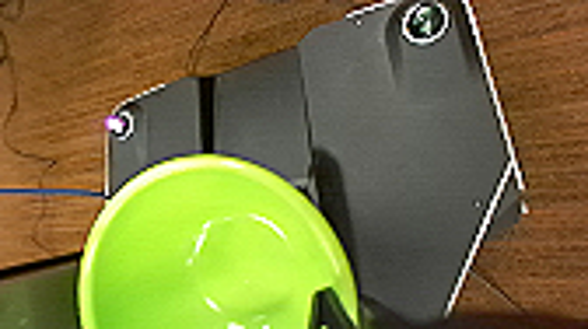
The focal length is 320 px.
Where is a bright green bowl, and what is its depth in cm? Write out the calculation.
Position in the image: (211, 250)
Edge pixels: (89, 241), (334, 241)
Size in pixels = 334 - 89 = 245 px
Real size ≈ 11.7 cm
Depth = focal length * real size / size in pixels = 320 * 11.7 / 245 = 15.3 cm
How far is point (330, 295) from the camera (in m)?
0.12
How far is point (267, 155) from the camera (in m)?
0.50
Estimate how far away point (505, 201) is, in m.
0.34
